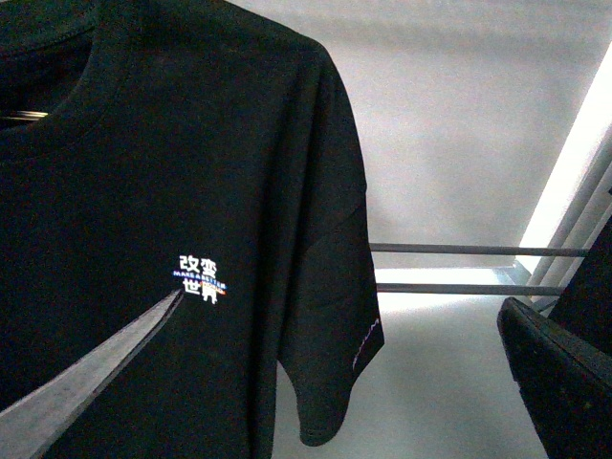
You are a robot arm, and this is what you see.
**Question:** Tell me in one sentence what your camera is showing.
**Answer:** A black T-shirt with small white Chinese characters on its chest hangs in front of a pale panel with two dark horizontal bars.

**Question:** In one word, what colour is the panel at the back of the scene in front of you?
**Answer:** White

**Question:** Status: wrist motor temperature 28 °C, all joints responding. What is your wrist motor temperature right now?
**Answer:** 28 °C

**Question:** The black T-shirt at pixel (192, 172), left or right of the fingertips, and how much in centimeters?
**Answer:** 9.0 to the left

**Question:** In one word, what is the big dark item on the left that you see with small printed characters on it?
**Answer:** T-shirt

